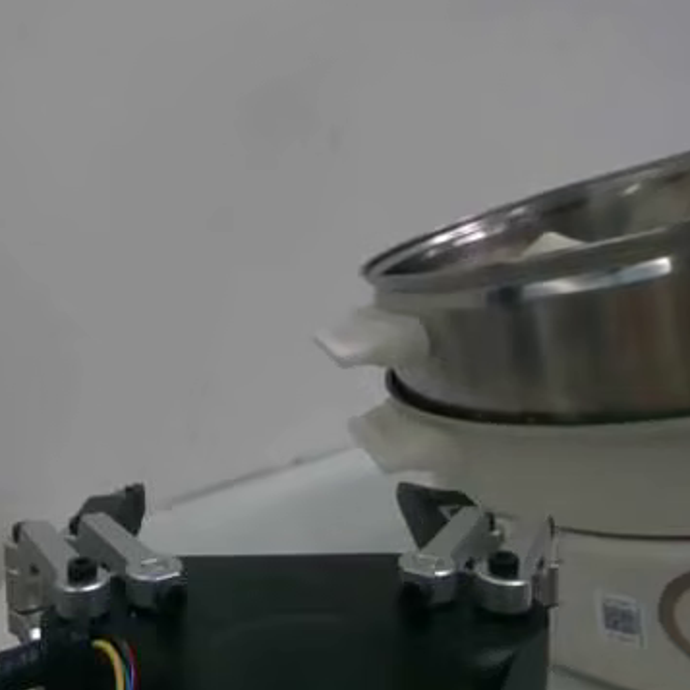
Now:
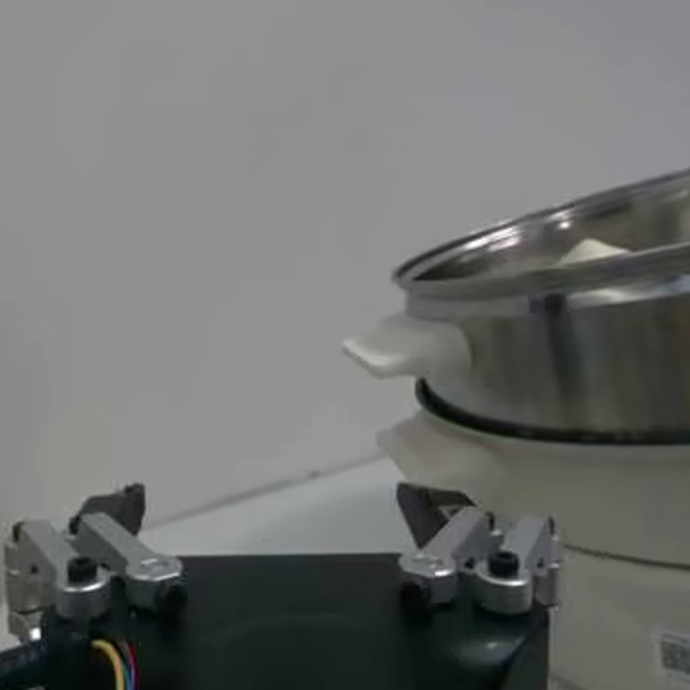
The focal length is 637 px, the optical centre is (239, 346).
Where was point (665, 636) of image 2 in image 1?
[607, 600]
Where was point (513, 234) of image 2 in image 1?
[477, 229]
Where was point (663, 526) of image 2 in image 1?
[610, 500]
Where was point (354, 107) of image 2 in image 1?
[332, 102]
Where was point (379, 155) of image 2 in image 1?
[357, 149]
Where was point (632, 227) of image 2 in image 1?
[589, 220]
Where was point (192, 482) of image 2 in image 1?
[180, 471]
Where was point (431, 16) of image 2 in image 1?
[406, 13]
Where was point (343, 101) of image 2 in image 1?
[321, 97]
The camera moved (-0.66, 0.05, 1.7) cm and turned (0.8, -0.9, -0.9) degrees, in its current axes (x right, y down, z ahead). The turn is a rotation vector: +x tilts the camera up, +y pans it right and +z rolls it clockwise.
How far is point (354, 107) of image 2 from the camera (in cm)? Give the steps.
In image 1: (332, 102)
Lens distortion: small
With the camera's turn undone = (332, 102) rotated by (-0.8, 0.9, 0.9) degrees = (345, 113)
Shift in x = 345 - 354 = -9 px, too small to triangulate
Depth ~ 62.8 cm
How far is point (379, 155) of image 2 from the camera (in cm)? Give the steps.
In image 1: (357, 149)
Lens distortion: small
With the camera's turn undone = (357, 149) rotated by (-0.8, 0.9, 0.9) degrees = (370, 160)
Shift in x = 370 - 379 = -9 px, too small to triangulate
Depth ~ 63.7 cm
